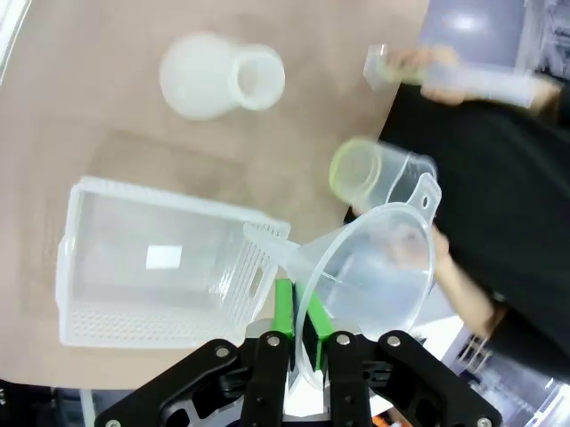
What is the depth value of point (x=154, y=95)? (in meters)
0.346m
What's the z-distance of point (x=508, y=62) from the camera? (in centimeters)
244.9cm
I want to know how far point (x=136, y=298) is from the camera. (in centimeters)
43.6cm
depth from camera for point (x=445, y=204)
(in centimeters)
48.7cm
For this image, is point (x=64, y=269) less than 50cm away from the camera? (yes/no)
yes
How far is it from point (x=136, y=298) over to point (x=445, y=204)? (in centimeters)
50.7cm
